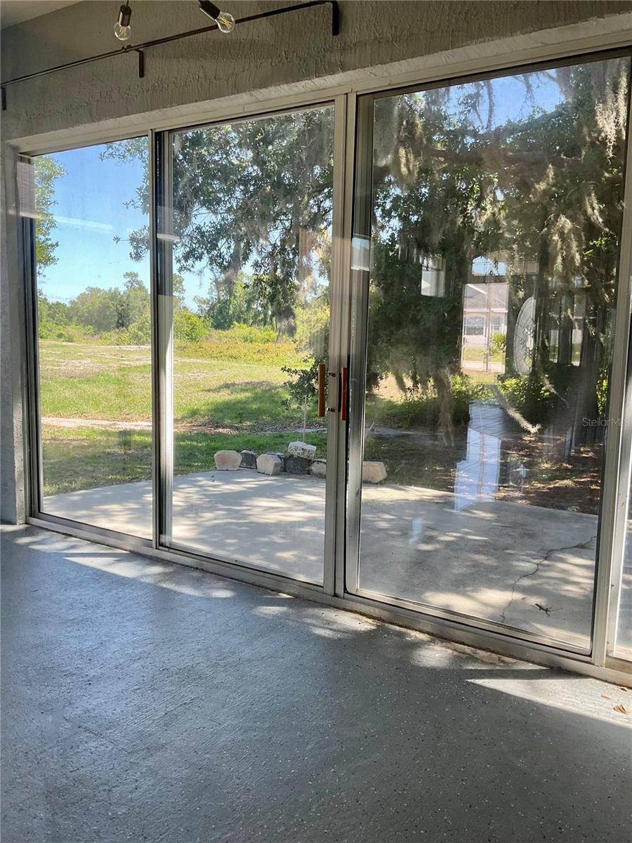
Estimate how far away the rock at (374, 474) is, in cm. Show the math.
Edges: (362, 472), (386, 472)
True size ≈ 24.2 cm
Size in the image = 386 - 362 = 24 px
Focal length ≈ 700 px
Distance from the camera = focal length * true size / size in the image = 700 * 24.2 / 24 = 705.8 cm
